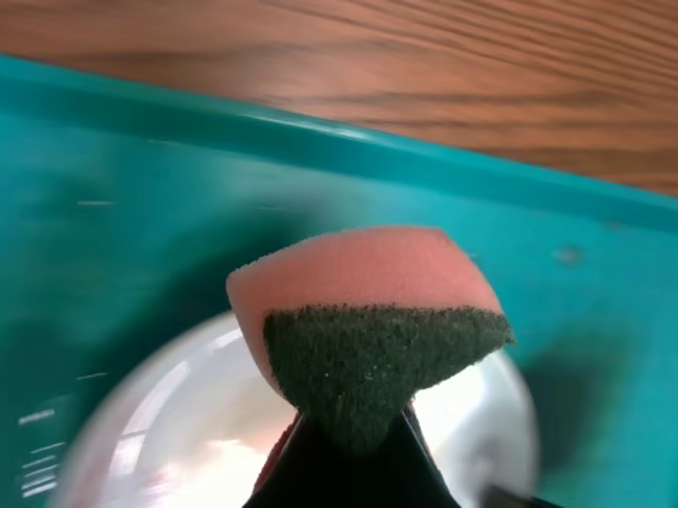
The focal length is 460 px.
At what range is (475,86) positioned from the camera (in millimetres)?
181

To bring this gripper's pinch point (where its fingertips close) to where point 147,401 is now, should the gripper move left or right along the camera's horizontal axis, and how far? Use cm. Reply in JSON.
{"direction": "left", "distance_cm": 7.1}

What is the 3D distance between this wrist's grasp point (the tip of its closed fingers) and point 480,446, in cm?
14.5

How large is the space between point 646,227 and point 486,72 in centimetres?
11.0

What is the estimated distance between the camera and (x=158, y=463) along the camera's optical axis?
6.84 inches

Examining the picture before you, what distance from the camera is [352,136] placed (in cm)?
15.8

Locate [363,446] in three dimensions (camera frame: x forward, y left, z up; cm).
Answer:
(6.9, -0.4, -2.9)

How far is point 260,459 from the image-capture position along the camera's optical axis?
18.5 cm

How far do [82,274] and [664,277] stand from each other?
0.845 ft

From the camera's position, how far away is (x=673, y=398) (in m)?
0.24

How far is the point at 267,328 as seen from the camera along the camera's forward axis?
2.98 inches

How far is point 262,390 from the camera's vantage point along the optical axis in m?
0.18

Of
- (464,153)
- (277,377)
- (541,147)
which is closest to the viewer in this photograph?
(277,377)

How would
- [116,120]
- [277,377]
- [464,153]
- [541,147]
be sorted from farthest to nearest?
[541,147], [464,153], [116,120], [277,377]

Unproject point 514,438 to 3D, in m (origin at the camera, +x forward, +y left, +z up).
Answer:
(0.211, -0.082, -0.086)

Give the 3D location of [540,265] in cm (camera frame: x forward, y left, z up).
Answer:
(20.2, -9.0, -0.5)

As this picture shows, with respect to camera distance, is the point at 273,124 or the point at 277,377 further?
the point at 273,124

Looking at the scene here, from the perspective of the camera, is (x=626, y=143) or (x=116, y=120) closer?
(x=116, y=120)

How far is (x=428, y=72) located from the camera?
17.5 cm

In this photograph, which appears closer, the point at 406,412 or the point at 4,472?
the point at 406,412

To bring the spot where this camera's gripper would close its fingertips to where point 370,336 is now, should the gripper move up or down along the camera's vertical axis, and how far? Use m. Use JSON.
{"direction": "up", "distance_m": 0.021}

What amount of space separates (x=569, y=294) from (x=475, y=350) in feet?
0.52

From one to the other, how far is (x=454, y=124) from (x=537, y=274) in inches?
3.04

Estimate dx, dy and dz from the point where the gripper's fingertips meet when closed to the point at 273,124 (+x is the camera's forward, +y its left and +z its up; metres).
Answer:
(0.057, 0.023, 0.077)

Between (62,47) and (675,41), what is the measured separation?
9.69 inches

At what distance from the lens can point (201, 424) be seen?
0.18m
